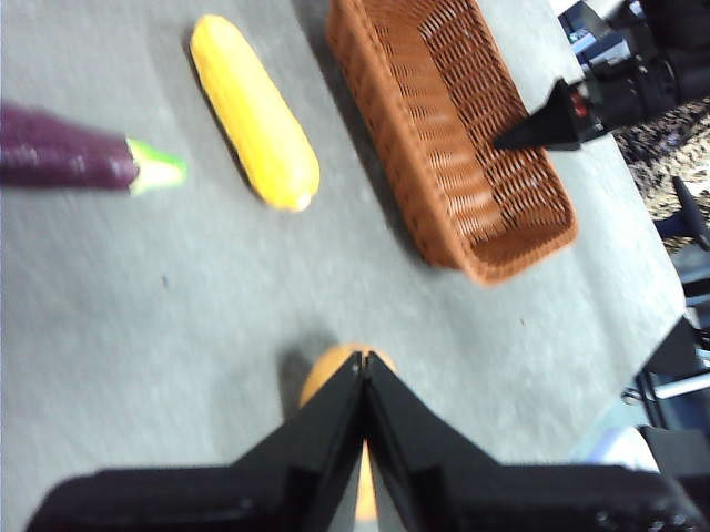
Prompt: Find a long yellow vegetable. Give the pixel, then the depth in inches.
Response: (x=253, y=109), 12.6 inches

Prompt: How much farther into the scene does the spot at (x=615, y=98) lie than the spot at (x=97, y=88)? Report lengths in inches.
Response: 4.5

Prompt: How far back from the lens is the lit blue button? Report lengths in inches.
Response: lit blue button not found

